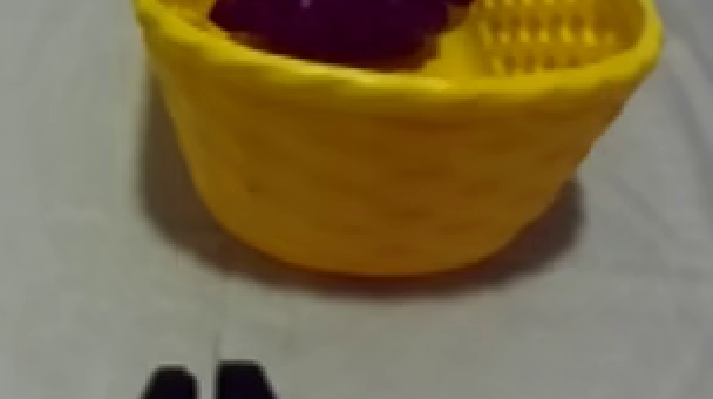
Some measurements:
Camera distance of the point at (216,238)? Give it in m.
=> 0.335 meters
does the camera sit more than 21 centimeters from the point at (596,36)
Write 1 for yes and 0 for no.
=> 1
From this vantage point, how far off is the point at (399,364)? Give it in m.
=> 0.310 meters
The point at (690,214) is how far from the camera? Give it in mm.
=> 385 millimeters
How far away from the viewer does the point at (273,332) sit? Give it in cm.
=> 31.1 centimeters
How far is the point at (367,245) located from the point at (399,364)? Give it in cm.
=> 4.3 centimeters
